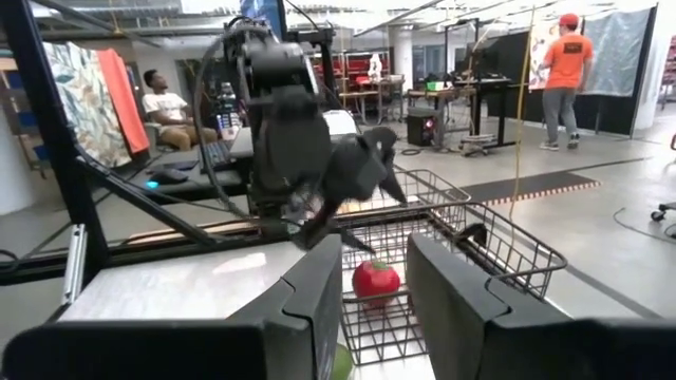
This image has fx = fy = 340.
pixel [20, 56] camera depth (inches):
22.4
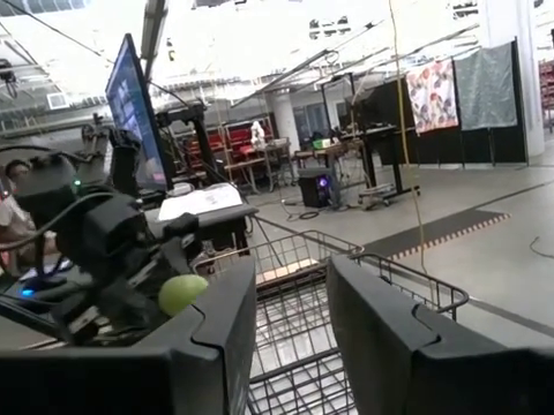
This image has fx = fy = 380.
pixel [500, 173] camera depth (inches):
204.1
